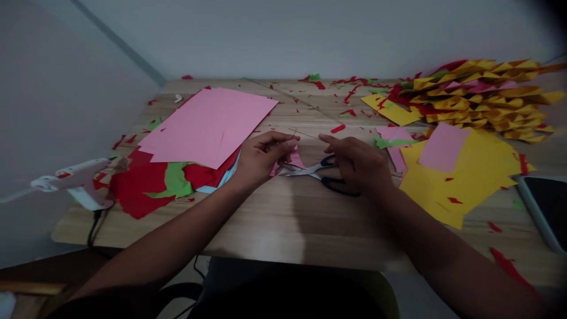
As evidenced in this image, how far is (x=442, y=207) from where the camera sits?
25.0cm

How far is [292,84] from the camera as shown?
0.421 meters

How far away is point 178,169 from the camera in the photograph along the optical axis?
0.294 meters

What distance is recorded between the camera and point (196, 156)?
305mm

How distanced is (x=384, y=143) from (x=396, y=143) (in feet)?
0.079

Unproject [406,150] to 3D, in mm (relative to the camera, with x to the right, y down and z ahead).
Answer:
(268, -21, 300)

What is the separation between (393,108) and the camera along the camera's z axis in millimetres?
361

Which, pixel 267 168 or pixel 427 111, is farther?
pixel 427 111

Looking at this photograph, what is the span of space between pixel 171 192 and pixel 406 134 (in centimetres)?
52.8

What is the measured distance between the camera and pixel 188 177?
288 millimetres

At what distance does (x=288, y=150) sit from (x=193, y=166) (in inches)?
8.76

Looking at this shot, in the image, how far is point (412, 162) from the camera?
290mm

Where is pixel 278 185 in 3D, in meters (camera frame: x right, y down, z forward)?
(-0.010, 0.073, 0.279)

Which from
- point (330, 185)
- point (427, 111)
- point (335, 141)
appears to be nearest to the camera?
point (335, 141)

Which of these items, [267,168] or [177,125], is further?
[177,125]

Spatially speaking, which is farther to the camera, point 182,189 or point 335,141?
point 182,189

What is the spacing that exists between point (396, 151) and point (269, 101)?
0.356 m

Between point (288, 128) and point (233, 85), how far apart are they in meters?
0.281

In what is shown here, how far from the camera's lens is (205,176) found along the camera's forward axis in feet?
0.929

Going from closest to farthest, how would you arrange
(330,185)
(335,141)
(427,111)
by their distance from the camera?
1. (335,141)
2. (330,185)
3. (427,111)

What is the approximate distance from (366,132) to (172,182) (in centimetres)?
45.2

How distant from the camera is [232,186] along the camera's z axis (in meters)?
0.194

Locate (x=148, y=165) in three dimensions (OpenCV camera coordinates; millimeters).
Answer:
(-297, 21, 305)
